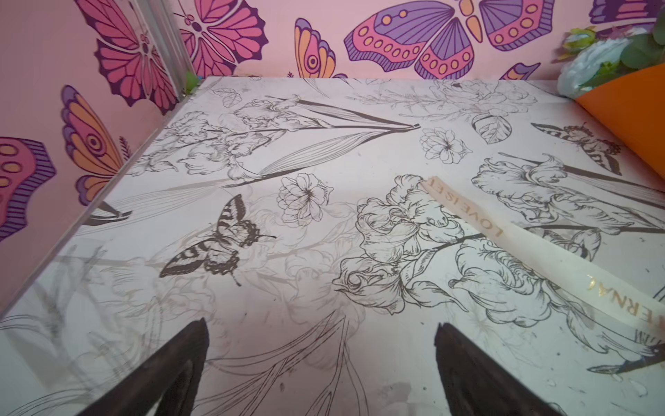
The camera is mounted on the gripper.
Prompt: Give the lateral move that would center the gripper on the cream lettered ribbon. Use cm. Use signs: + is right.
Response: +18.3

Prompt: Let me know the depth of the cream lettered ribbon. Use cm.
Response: 16.6

